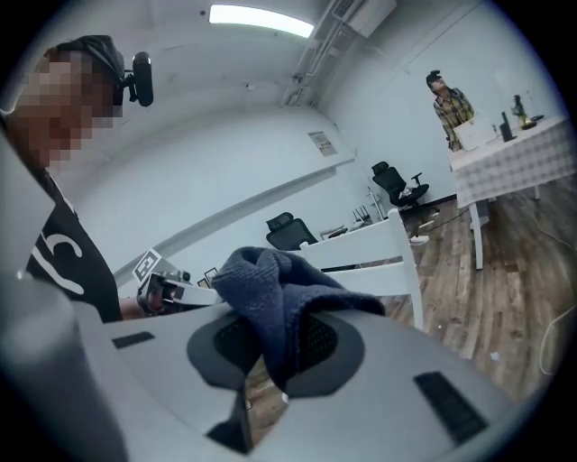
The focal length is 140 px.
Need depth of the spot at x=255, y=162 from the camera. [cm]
172.0
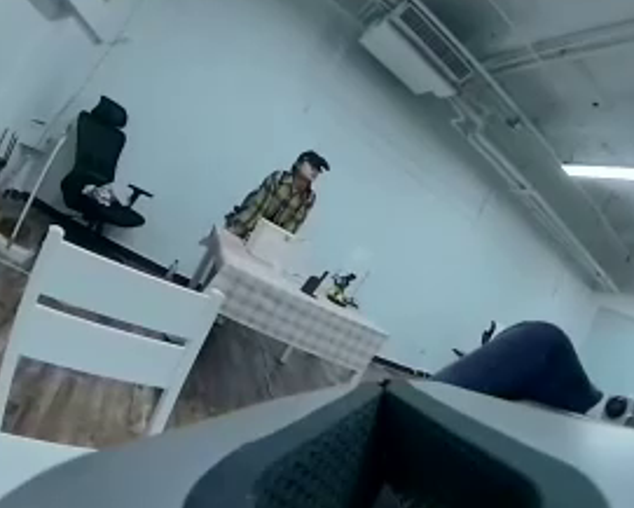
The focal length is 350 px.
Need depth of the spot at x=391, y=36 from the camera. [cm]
260.8
